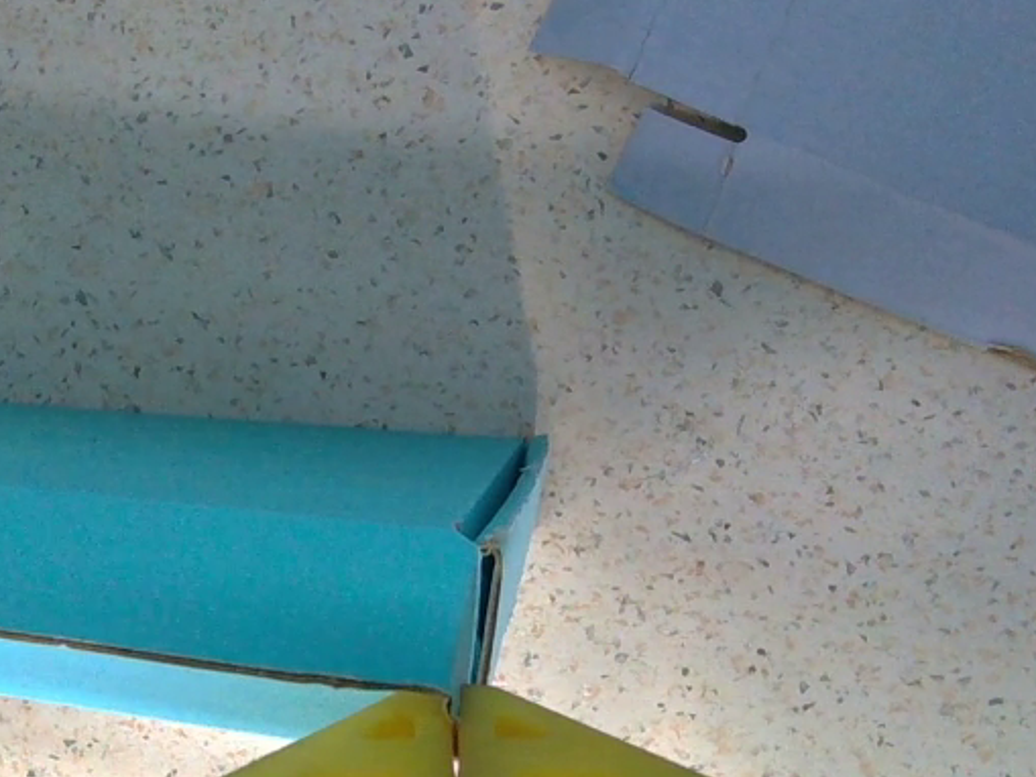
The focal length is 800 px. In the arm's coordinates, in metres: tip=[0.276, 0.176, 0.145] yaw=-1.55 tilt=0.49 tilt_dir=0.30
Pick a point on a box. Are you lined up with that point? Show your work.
Box: pixel (255, 578)
Spot straight below the gripper: (527, 561)
Offset right in the image ~ -0.029 m
Offset up in the image ~ 0.016 m, after correcting for the viewing angle (in raw pixels, the point is below the landing spot)
Image right, in the arm's axes = (cos(yaw), sin(yaw)) = (cos(-1.55), sin(-1.55)) = (0.021, -1.000)
Image up, in the arm's axes = (-sin(yaw), cos(yaw)) = (1.000, 0.021)
Move = offset right * image right + offset up * image up = -0.029 * (0.021, -1.000) + 0.016 * (1.000, 0.021) = (0.015, 0.029) m
Goal = tip + move = (0.276, 0.176) + (0.015, 0.029) = (0.291, 0.205) m
Distance to move = sqrt(0.015**2 + 0.029**2) = 0.033 m
Lined up (within 0.02 m)? 0.033 >= 0.02, so no
